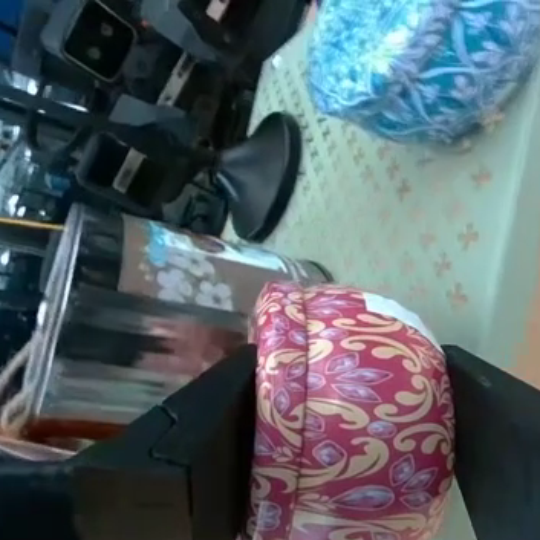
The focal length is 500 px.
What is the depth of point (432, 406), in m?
0.088
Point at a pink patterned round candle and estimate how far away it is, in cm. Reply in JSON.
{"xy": [352, 452], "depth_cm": 8.2}
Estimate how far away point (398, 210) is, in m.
0.156
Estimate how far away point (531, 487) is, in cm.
6.8
